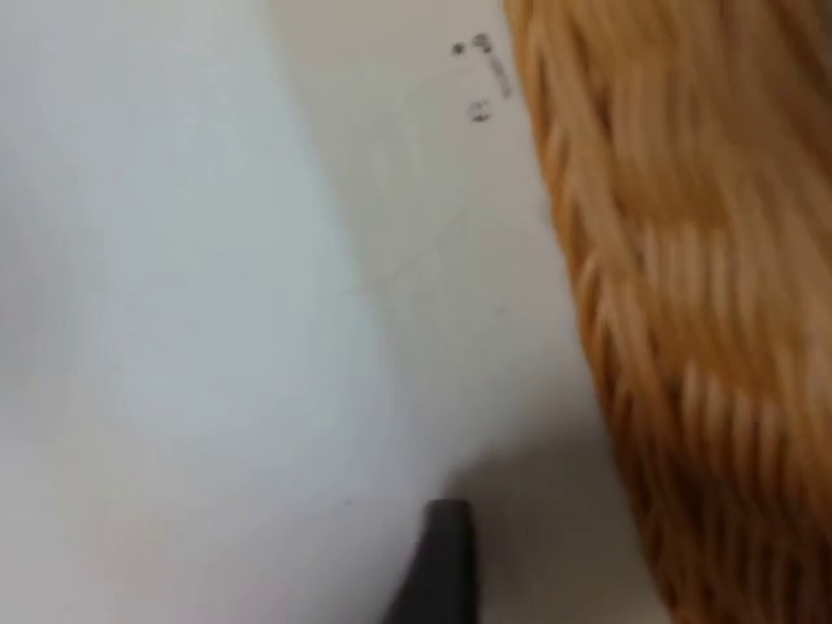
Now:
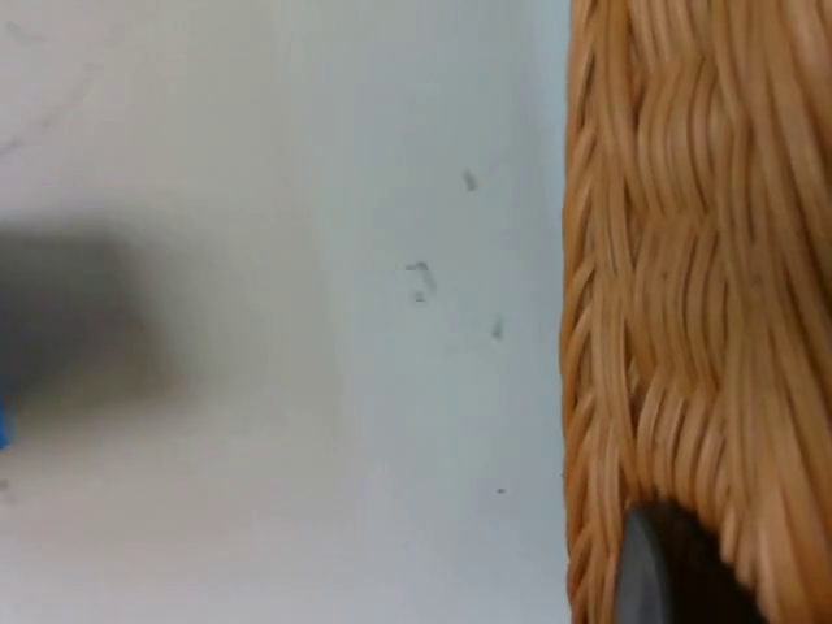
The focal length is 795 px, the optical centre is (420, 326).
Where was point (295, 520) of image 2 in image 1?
[325, 552]
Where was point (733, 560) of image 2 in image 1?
on the gripper
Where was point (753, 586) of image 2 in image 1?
on the gripper
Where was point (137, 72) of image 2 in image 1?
out of view
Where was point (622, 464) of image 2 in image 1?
moved
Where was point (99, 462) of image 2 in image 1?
out of view
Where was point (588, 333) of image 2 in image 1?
moved
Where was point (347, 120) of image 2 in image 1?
out of view
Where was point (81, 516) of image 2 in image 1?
out of view
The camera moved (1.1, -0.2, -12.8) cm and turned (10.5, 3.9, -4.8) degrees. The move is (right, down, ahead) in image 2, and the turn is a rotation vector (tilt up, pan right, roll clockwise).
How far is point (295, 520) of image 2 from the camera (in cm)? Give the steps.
In image 1: (325, 552)
Lens distortion: small
Corrected for the turn = (325, 552) rotated by (-10.5, -3.9, 4.8) degrees = (234, 712)
Shift in y = 712 - 520 = 192 px
Pixels from centre = 712 - 326 = 386 px
Depth = (focal length * move down - pixels from centre * move ahead) / shift = (795 * (-0.2) - 386 * (-12.8)) / 192 = (-159 - (-4940.8)) / 192 = 4781.8 / 192 = 24.9 cm
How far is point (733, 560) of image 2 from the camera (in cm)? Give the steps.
In image 1: it moves with the camera, so can't triangulate
Depth by eye: about 9.0 cm
